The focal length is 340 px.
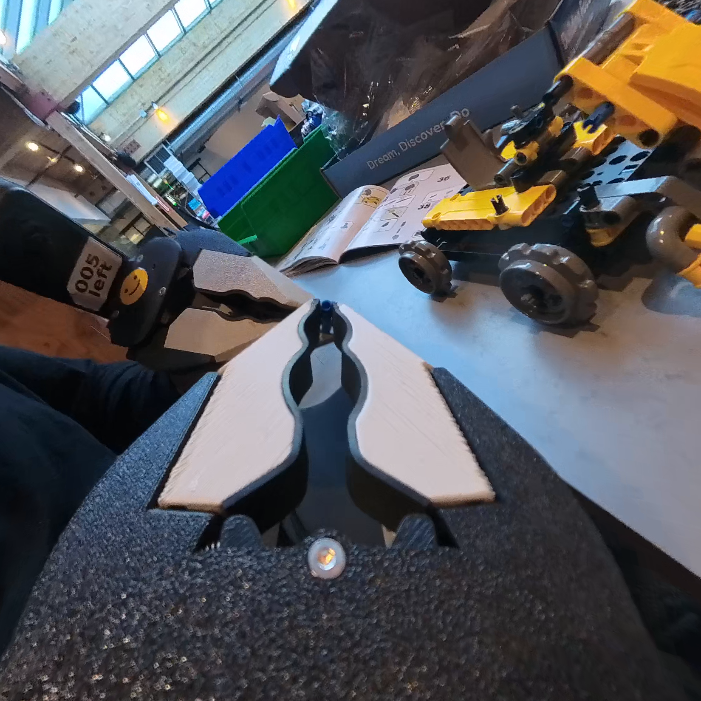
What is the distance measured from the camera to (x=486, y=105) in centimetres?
34.8

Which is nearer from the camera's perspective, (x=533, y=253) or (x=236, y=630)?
(x=236, y=630)

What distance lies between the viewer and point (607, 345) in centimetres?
13.6

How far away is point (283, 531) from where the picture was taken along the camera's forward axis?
173 mm

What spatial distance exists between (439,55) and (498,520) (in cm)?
48.8

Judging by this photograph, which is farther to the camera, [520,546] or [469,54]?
[469,54]

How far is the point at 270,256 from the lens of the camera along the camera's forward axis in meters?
0.612

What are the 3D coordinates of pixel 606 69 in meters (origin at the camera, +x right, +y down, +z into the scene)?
(0.082, -0.092, 0.114)

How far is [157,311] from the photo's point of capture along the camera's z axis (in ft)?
0.638

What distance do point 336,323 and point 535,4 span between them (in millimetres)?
416

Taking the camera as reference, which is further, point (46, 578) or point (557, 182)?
point (557, 182)

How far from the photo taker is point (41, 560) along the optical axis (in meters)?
0.170

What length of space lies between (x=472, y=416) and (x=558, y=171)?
0.140m

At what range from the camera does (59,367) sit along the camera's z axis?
0.326 meters

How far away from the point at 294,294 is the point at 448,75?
1.106 ft

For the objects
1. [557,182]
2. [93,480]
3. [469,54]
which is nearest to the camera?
[557,182]

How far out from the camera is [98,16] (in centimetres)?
355.1

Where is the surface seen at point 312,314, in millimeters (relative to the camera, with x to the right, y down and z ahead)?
(-15, -13, 123)

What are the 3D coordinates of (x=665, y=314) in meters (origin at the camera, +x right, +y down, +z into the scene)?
(0.112, -0.014, 0.131)

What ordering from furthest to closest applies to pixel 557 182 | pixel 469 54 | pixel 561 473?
pixel 469 54
pixel 557 182
pixel 561 473

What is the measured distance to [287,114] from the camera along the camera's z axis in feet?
4.868

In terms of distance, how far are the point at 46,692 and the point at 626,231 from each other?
0.201 m

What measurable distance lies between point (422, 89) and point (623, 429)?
1.426 feet
